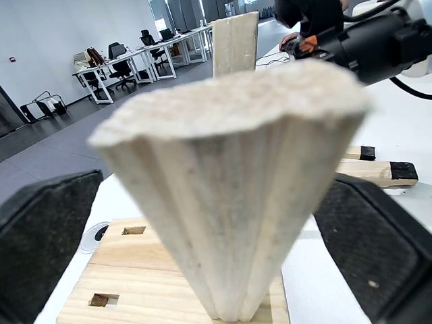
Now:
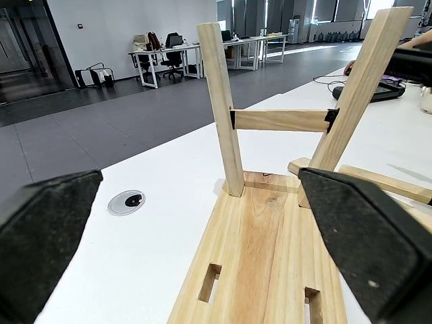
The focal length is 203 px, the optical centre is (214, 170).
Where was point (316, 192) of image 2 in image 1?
on the gripper
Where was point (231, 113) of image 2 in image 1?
moved
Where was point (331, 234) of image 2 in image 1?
on the gripper
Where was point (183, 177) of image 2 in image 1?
hidden
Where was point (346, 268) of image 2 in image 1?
on the gripper
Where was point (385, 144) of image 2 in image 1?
hidden
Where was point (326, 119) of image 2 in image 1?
moved
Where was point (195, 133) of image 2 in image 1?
hidden
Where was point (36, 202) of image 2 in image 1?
on the gripper
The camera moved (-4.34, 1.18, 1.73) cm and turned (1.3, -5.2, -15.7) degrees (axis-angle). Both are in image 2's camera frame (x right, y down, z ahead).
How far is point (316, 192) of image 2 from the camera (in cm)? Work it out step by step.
Match in image 1: it moves with the camera, so can't triangulate
Depth ~ 8.3 cm
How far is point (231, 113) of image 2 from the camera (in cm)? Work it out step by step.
Match in image 1: it moved, so can't triangulate
Depth ~ 23.9 cm
